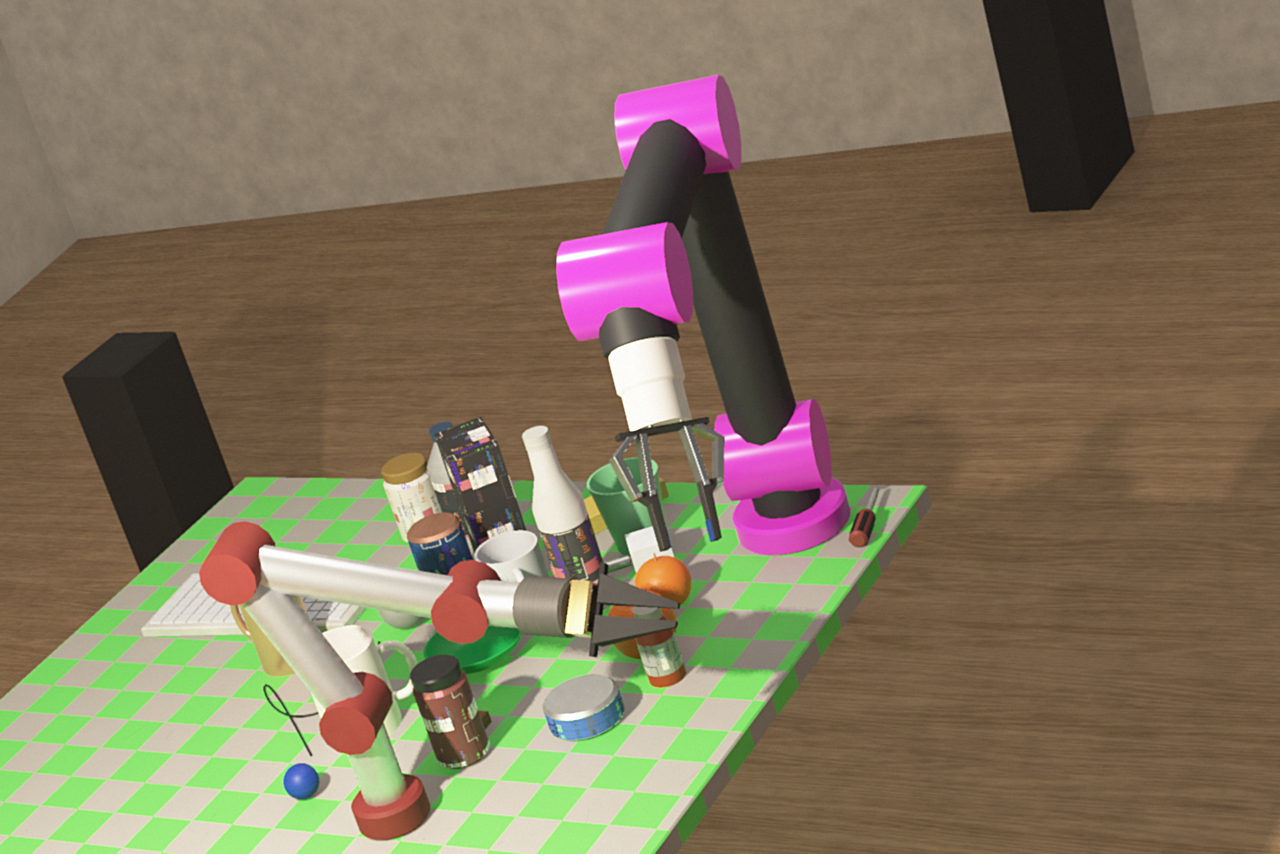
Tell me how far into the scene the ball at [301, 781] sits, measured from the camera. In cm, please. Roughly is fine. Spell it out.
two hundred ninety-seven centimetres
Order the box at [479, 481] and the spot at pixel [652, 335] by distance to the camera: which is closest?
the spot at pixel [652, 335]
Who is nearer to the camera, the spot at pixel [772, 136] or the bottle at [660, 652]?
the bottle at [660, 652]
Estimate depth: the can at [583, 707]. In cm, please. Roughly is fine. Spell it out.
two hundred ninety-four centimetres
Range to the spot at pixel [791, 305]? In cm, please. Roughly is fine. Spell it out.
five hundred sixty-two centimetres
